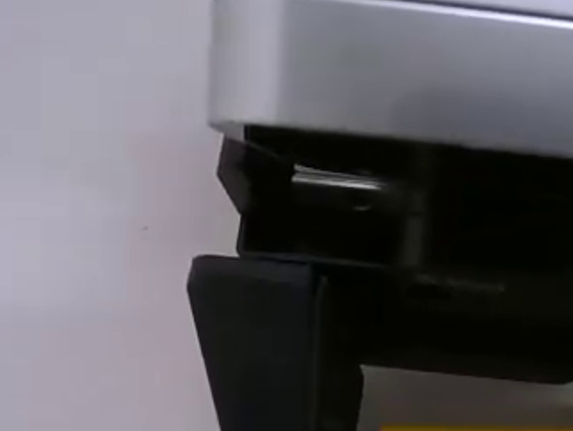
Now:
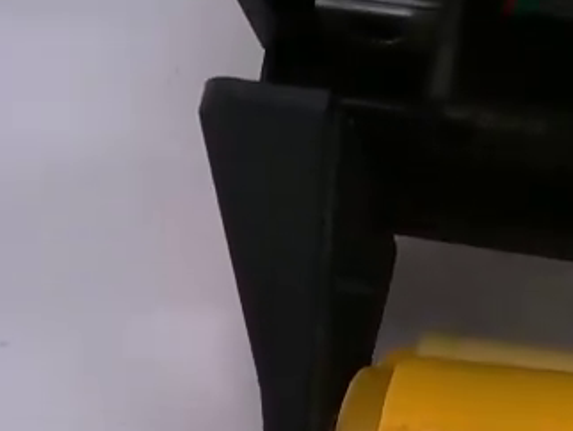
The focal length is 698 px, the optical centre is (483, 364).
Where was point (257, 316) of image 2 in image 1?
out of view
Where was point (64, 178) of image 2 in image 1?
[43, 327]
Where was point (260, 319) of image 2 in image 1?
out of view
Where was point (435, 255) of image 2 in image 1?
[409, 379]
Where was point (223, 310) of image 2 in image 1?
out of view
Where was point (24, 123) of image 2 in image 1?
out of view
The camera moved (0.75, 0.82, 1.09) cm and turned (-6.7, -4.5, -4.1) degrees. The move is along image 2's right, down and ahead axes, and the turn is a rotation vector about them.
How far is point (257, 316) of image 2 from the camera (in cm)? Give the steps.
Match in image 1: out of view, so can't triangulate
Estimated depth ~ 9.9 cm
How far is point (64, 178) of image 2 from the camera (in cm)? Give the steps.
Match in image 1: (43, 327)
Lens distortion: small
Without the rotation = (43, 327) rotated by (6.7, 4.5, 4.1) degrees = (117, 219)
Disparity in x = 117 - 64 = 53 px
Pixels from centre = 117 - 483 = -366 px
Depth = (focal length * move right - pixels from centre * move ahead) / disparity = (698 * 0.75 - (-366) * 1.09) / 53 = (523.5 - (-398.94)) / 53 = 922.44 / 53 = 17.4 cm
